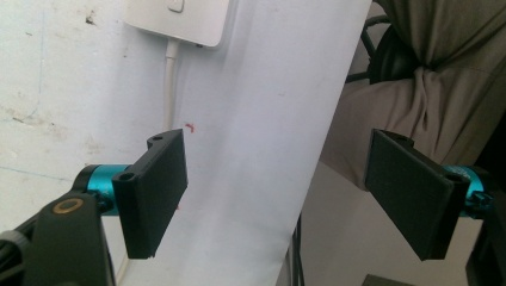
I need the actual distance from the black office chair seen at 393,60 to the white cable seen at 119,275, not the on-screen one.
58.3 cm.
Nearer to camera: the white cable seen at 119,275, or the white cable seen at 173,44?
The white cable seen at 173,44.
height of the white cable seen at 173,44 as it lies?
1.6 cm.
